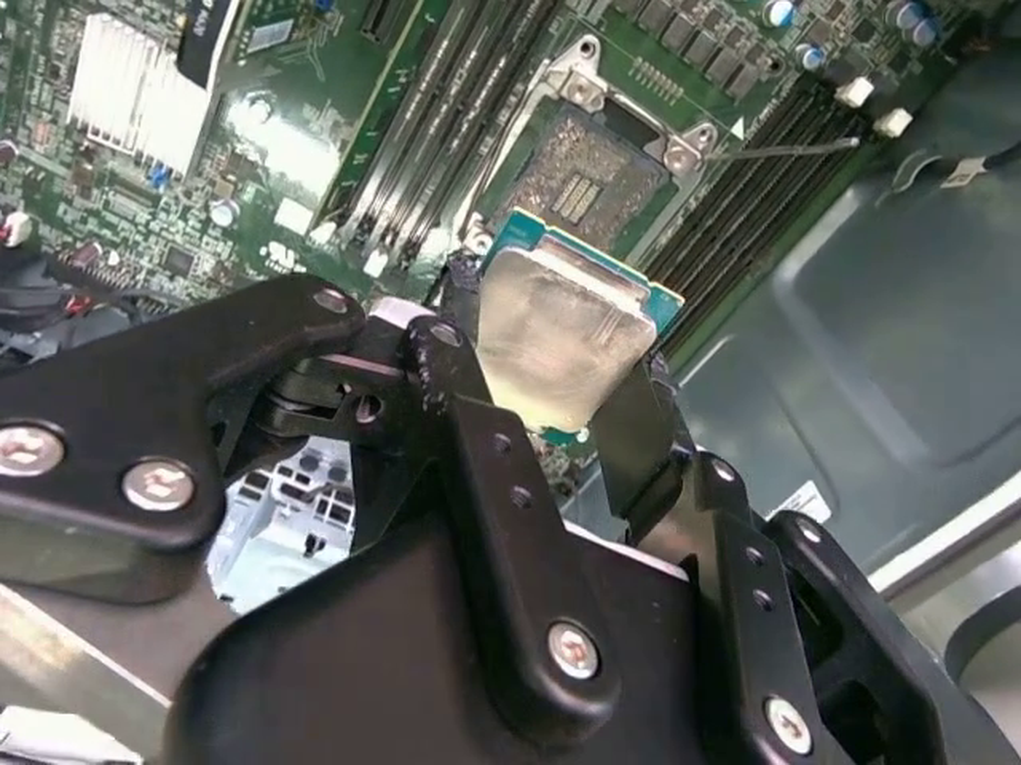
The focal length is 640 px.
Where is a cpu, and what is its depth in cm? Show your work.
Position in the image: (562, 327)
Edge pixels: (478, 289), (625, 373)
Span in pixels = sqrt((625 - 478)^2 + (373 - 289)^2) = 169 px
Actual span ≈ 4.0 cm
Depth = focal length * actual span / span in pixels = 640 * 4.0 / 169 = 15.1 cm
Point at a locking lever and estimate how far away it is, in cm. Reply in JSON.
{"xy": [780, 149], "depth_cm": 24.2}
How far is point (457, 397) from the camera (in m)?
0.093
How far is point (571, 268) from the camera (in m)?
0.138
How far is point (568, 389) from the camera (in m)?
0.154
